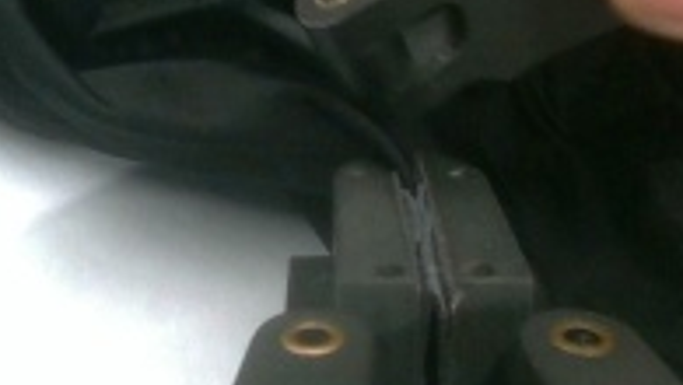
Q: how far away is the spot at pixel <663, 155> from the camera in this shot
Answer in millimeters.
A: Looks like 165 mm.
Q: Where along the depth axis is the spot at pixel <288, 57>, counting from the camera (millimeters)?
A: It's roughly 112 mm from the lens.
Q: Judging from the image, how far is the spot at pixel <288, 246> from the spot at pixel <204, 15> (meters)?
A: Roughly 0.041 m.
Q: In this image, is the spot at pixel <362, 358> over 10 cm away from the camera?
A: No
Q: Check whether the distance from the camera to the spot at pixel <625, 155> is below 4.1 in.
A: No
